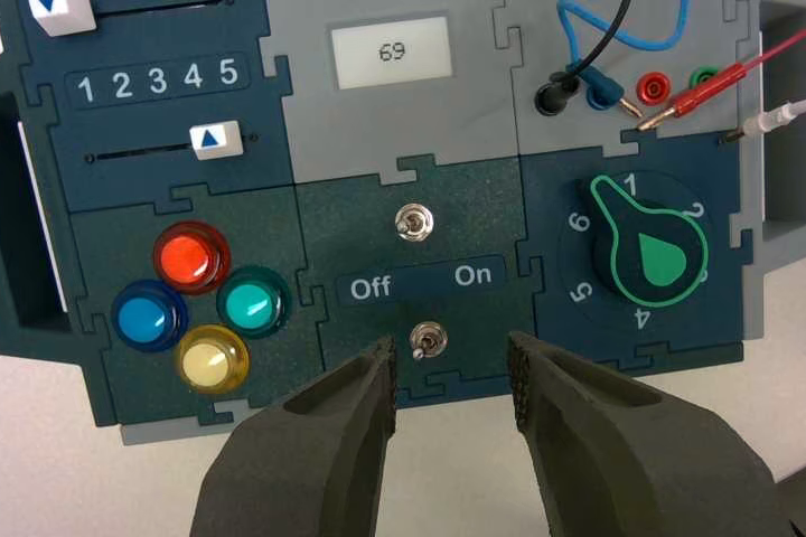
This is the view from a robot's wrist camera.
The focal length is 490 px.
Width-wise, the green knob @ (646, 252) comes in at 1.9 in.
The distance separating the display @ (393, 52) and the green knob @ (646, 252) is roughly 5.4 in.
